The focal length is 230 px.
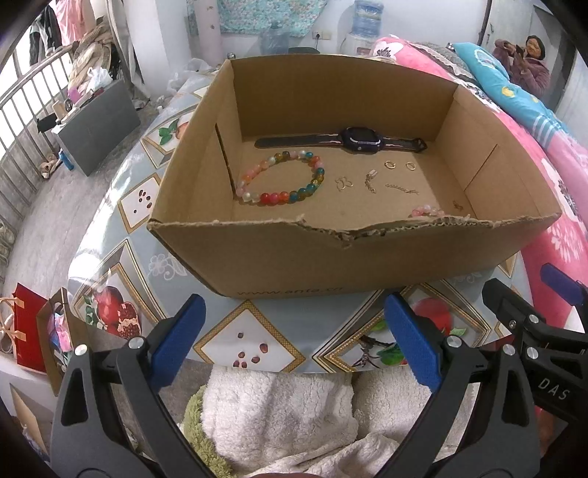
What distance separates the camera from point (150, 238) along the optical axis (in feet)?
0.664

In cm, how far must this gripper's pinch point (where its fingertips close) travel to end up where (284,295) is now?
3.9

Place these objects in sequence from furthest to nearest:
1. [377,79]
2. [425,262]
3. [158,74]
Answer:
[158,74]
[377,79]
[425,262]

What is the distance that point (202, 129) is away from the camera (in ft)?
0.425

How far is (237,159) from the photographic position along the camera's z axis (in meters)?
0.236

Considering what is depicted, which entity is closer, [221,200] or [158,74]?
[221,200]

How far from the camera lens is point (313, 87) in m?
0.224

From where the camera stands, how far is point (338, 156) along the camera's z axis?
0.260 metres

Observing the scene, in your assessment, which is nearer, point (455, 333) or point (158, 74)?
point (455, 333)

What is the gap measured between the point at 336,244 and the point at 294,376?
137mm

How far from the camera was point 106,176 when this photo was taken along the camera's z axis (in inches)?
37.02

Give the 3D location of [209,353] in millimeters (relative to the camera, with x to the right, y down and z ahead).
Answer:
(-71, 98, 158)

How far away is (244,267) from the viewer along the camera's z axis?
0.371 feet

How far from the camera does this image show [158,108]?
1236 millimetres

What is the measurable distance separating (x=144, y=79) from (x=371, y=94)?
1.949 meters

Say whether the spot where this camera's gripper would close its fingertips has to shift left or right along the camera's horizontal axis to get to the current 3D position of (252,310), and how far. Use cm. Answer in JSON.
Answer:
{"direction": "left", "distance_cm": 3.4}

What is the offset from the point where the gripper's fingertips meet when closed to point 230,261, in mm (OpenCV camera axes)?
(-31, -22, -25)

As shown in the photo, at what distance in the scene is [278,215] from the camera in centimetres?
21.7

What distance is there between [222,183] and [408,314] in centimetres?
16.7

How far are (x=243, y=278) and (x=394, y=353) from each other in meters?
0.137

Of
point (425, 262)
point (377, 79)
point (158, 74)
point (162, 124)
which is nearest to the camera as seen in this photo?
point (425, 262)

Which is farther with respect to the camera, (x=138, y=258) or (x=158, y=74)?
(x=158, y=74)

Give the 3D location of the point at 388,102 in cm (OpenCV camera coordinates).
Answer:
(12.0, -17.2, 23.8)

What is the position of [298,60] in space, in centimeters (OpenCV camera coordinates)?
(0.3, -19.1, 19.4)

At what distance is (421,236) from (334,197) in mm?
146

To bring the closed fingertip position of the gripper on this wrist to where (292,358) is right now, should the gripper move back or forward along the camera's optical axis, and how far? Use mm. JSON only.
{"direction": "forward", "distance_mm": 27}

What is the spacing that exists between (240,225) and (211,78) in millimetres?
524
